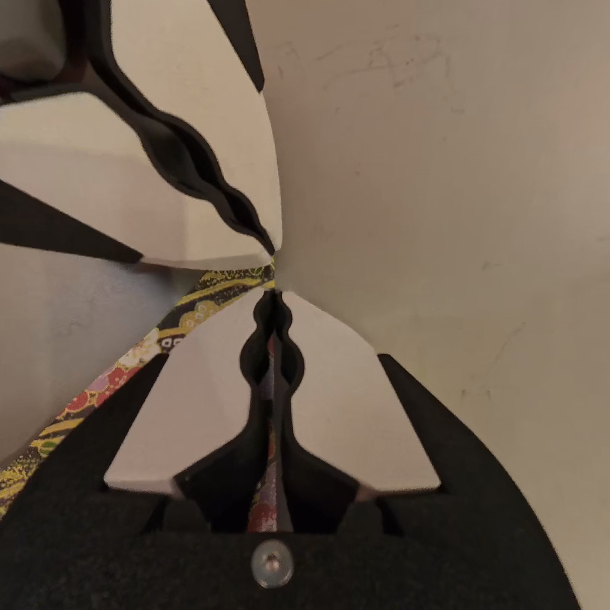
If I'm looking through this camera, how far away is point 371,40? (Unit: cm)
Approx. 15.9 centimeters
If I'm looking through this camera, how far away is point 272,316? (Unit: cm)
Approx. 12.7 centimeters
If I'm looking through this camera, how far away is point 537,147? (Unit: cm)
Approx. 16.7 centimeters
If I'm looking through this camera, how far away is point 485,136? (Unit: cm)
Approx. 16.3 centimeters
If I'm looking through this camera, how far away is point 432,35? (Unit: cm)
Approx. 16.3 centimeters
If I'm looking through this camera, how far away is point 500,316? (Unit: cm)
Approx. 16.0 centimeters
